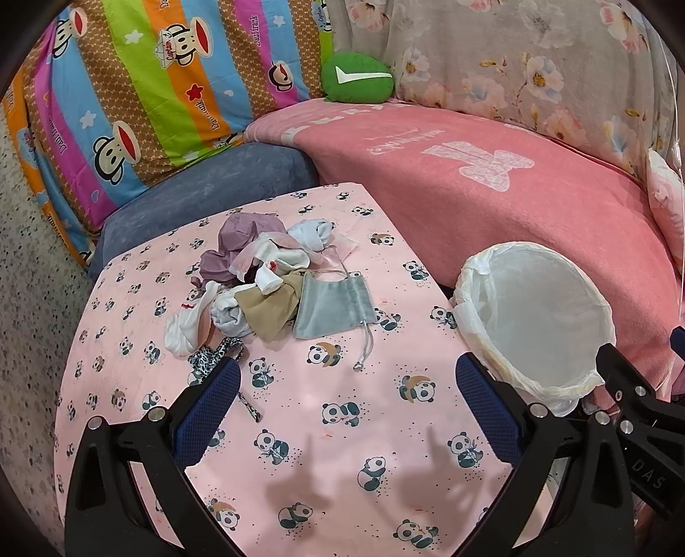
1. How far off is the striped sheet @ x=206, y=116 from whoever took this picture (m)?
The camera is 0.747 m from the striped sheet @ x=206, y=116.
2. Find the depth of pixel x=537, y=133. Report lengths in m.
0.692 m from the camera.
3. what is distance of pixel x=258, y=70 to the camera
Report lengths in m.
It's roughly 0.765 m from the lens.
4. What's the z-distance of pixel x=403, y=190 from the camera (m)?
Its depth is about 0.524 m.
5. Camera-wise, pixel x=391, y=61 or pixel x=473, y=264, which is closer?
It's pixel x=473, y=264.
6. Pixel x=242, y=372 — depth (m)?
Looks like 0.259 m.
